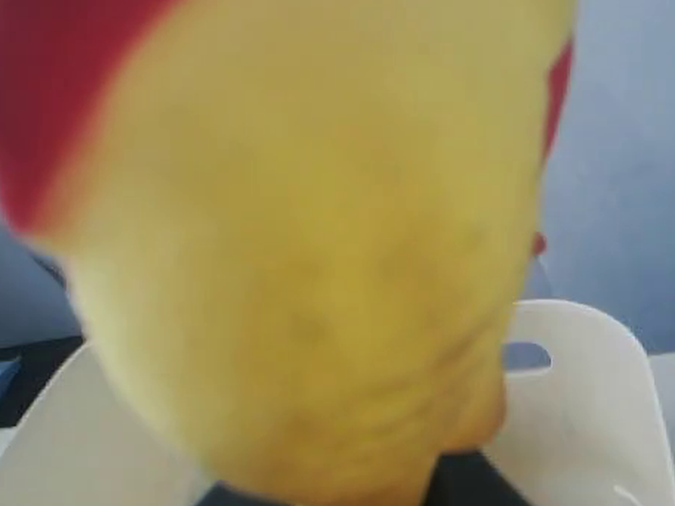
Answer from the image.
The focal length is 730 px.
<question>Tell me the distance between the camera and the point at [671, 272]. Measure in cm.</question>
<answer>The point at [671, 272] sits 56.0 centimeters from the camera.</answer>
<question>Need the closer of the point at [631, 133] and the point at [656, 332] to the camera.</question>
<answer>From the camera's viewpoint, the closer of the point at [631, 133] and the point at [656, 332] is the point at [631, 133].</answer>
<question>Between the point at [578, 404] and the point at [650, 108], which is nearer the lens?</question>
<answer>Between the point at [650, 108] and the point at [578, 404], the one more in the foreground is the point at [578, 404].</answer>
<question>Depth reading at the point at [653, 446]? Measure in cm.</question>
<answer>The z-distance from the camera to the point at [653, 446] is 29.0 centimeters.</answer>
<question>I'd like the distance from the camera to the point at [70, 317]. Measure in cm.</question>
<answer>The estimated depth of the point at [70, 317] from the camera is 112.9 centimeters.</answer>
